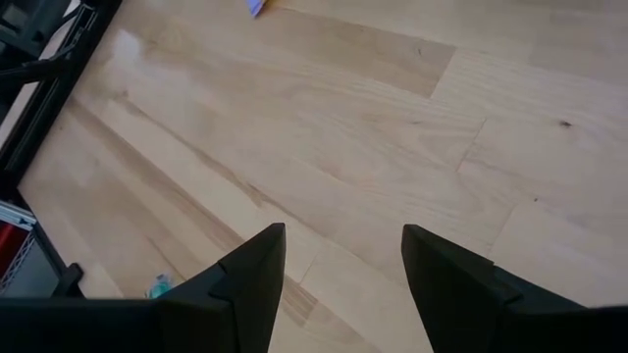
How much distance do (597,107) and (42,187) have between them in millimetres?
687

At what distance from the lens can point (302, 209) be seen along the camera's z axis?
284mm

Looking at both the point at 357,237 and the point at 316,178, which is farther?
the point at 316,178

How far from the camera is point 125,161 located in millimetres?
420

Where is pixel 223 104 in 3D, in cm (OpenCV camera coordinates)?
(-10.5, -8.6, 36.4)

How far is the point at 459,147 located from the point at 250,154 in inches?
7.72

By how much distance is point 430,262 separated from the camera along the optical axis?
0.278 feet

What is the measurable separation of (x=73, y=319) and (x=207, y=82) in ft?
1.27

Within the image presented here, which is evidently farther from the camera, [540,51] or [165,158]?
[165,158]

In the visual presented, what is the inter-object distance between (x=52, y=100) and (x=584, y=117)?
2.290 feet

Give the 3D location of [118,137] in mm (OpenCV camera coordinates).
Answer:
(-274, -58, 441)

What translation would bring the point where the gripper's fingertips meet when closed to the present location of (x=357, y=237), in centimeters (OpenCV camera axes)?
(2.4, 2.8, 14.6)

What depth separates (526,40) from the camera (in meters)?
0.23

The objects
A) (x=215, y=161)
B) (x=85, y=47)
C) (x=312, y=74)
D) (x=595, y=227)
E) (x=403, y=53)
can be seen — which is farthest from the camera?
(x=85, y=47)

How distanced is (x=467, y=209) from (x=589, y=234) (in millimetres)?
68

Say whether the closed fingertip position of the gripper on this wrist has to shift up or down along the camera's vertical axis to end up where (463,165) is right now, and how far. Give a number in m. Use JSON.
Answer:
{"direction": "up", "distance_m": 0.029}

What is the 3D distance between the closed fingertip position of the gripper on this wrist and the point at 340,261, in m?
0.15

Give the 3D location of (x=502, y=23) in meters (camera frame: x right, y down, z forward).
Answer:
(0.147, -0.122, 0.245)

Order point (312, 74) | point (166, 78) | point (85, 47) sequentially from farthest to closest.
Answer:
point (85, 47)
point (166, 78)
point (312, 74)

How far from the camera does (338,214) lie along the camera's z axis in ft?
0.88

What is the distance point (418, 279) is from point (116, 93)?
1.728ft

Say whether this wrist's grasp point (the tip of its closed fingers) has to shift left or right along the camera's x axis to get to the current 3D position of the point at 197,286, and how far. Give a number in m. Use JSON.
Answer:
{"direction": "left", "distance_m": 0.034}

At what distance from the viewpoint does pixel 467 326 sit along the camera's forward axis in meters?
0.07

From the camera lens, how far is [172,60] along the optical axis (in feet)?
1.41

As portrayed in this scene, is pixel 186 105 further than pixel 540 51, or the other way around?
pixel 186 105

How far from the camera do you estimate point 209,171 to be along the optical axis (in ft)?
1.14

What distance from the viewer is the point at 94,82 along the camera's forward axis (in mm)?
511
